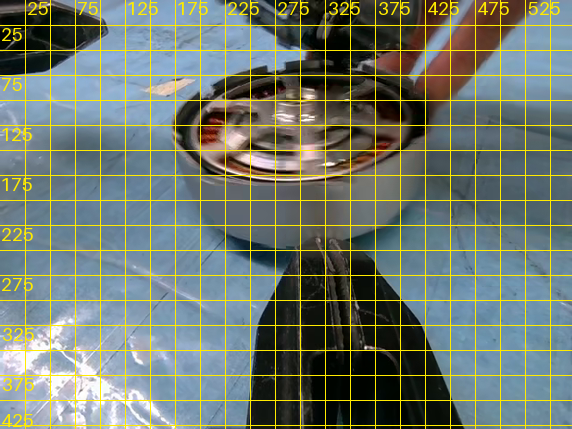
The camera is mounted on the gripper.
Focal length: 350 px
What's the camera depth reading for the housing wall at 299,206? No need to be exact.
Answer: 10cm
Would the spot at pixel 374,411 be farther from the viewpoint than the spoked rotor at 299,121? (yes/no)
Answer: No
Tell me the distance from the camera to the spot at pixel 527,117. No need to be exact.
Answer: 17cm
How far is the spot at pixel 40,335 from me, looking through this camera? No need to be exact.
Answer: 11cm
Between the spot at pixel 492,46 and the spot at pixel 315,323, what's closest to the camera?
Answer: The spot at pixel 315,323
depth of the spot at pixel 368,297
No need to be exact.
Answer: 7cm
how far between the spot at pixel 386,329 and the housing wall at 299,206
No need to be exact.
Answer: 5cm
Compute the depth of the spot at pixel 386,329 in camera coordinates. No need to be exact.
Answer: 6cm
